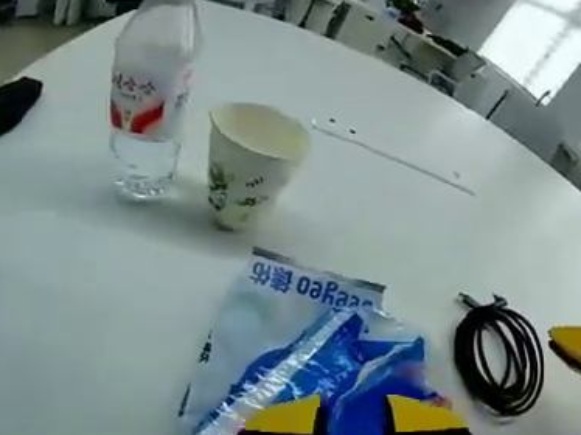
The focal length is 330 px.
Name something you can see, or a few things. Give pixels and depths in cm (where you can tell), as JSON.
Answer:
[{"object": "paper cup", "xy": [252, 162], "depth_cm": 20.4}, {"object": "blue snack packet", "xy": [314, 375], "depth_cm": 16.9}, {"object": "white round table", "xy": [34, 305]}, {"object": "clear water bottle", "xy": [156, 80]}, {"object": "coiled black cable", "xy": [500, 351]}]

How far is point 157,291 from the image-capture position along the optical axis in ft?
0.662

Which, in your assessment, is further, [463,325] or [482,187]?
[482,187]

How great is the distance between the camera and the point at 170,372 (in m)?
0.168

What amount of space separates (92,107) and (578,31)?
388.7 cm

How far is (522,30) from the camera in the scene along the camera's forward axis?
272.3cm

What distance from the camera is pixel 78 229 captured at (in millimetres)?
211

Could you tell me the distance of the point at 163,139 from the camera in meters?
0.209

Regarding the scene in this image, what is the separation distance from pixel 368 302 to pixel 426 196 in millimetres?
232

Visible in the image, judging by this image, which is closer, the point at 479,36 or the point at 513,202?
the point at 513,202

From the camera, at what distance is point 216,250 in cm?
24.0

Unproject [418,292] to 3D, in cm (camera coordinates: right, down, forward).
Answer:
(11.6, 6.8, 27.7)

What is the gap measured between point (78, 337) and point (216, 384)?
93 mm

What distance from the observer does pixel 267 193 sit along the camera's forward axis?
22.8 centimetres

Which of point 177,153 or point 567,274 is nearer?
point 177,153

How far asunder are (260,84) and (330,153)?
6.68 inches

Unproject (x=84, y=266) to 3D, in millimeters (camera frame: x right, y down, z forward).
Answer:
(-145, 28, 193)

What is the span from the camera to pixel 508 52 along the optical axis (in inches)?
115.15
